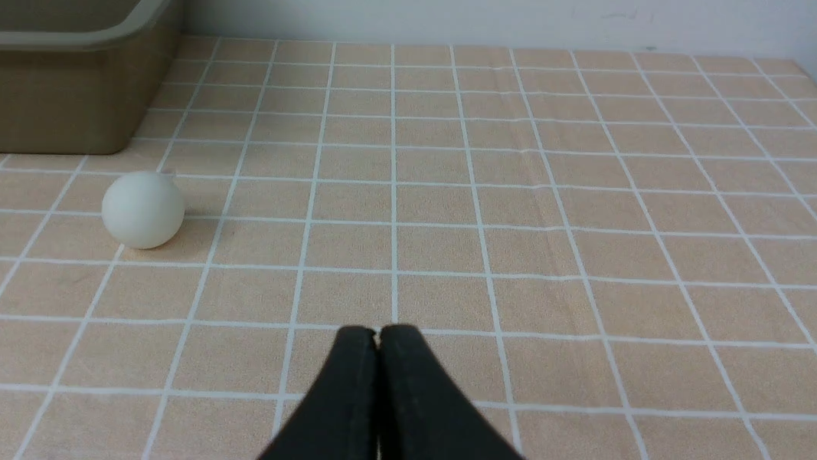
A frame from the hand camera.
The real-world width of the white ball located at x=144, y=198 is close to 1.5 inches.
